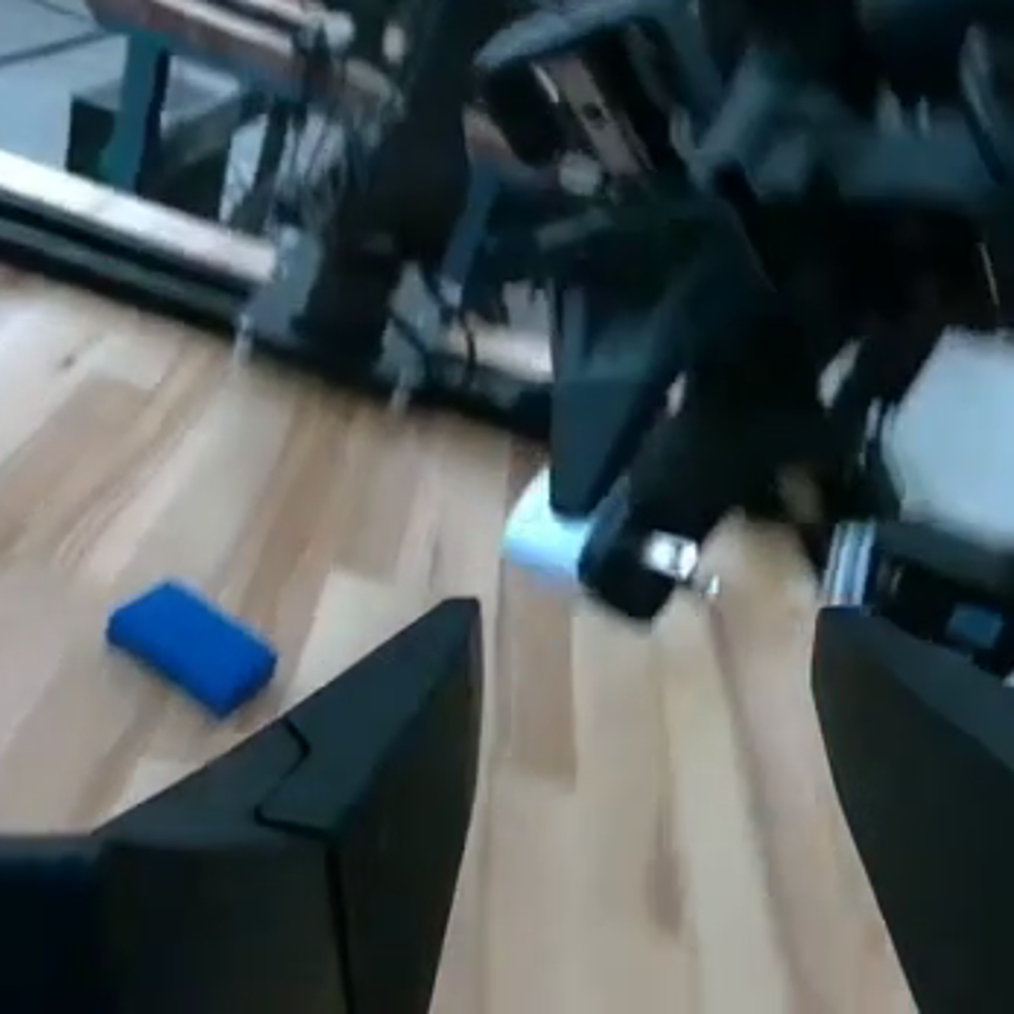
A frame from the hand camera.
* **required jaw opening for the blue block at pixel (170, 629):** 0.032 meters
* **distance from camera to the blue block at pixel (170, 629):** 0.382 meters
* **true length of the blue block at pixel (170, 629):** 0.064 meters
